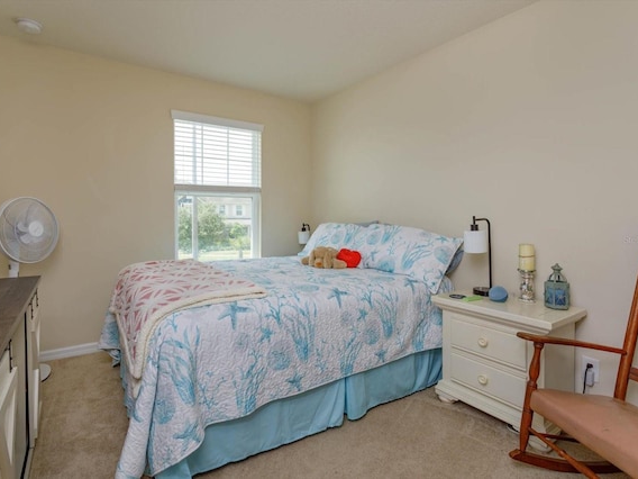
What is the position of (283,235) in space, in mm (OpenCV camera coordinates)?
(-411, -45, 4168)

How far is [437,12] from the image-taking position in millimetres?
2405

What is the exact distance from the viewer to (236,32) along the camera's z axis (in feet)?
8.61

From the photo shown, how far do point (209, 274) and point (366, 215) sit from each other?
1.84m

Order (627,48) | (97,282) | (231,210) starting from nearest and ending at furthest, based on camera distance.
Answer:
(627,48), (97,282), (231,210)

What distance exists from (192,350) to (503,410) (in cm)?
166

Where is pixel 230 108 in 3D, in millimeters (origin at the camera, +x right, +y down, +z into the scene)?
(-911, -1345, 3720)

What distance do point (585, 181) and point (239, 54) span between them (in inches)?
103

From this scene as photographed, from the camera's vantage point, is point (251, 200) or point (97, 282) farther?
point (251, 200)

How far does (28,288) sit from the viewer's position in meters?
1.72

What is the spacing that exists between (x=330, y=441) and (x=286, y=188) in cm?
284

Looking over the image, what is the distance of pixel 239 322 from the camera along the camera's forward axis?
1.62m

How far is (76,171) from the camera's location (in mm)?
2972

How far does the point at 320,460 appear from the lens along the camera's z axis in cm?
173

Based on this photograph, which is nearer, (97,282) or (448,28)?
(448,28)

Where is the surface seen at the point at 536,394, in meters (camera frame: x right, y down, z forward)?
(0.93, 0.66, 1.60)

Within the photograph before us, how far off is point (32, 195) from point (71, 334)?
1179mm

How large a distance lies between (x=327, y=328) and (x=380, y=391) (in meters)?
0.63

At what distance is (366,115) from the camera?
3563 mm

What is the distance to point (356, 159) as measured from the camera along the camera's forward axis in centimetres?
370

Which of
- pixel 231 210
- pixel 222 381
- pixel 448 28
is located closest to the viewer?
pixel 222 381

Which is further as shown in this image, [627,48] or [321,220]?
[321,220]

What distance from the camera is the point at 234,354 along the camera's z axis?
1.59 m
